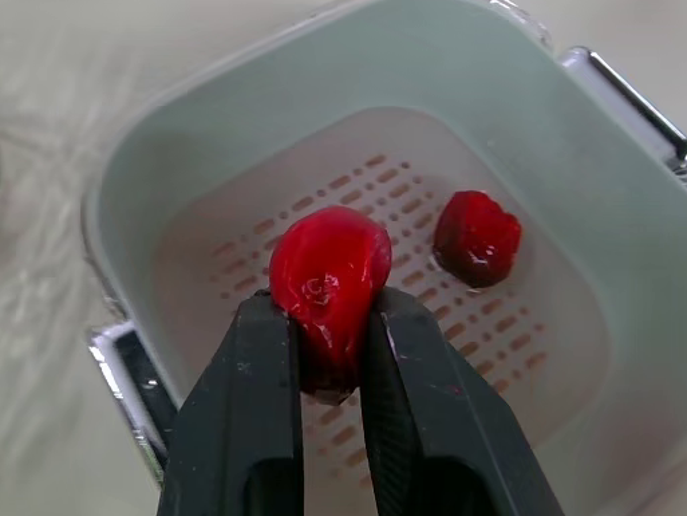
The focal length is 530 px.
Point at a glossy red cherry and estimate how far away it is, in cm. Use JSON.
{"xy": [330, 276], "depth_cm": 8.2}
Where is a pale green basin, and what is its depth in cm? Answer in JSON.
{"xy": [233, 149], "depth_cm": 18.5}
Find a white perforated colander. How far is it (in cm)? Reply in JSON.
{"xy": [407, 182], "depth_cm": 20.0}
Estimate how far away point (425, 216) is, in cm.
19.7
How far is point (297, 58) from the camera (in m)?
0.164
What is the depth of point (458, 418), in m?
0.061
